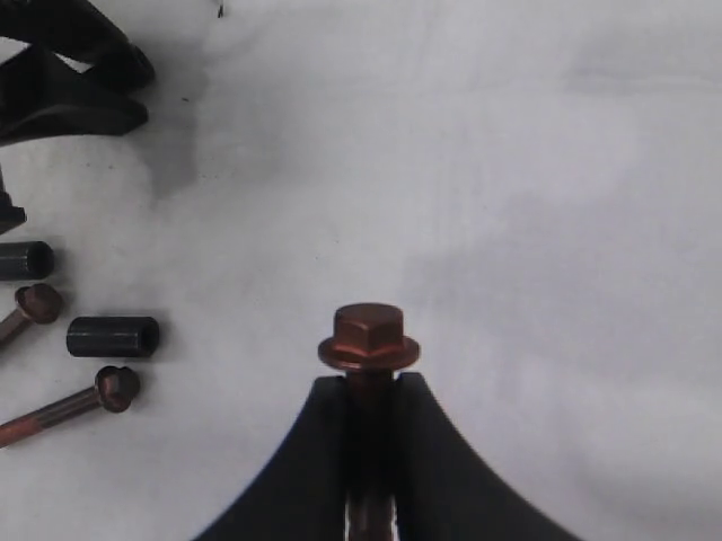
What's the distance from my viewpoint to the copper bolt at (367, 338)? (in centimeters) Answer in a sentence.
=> I'd estimate 10.3 centimeters.
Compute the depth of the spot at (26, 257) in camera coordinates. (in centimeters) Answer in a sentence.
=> The depth is 25.0 centimeters.
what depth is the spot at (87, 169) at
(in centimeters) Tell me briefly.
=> Maybe 26.7 centimeters.
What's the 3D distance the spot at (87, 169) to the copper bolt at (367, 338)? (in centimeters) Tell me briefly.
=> Roughly 21.8 centimeters.
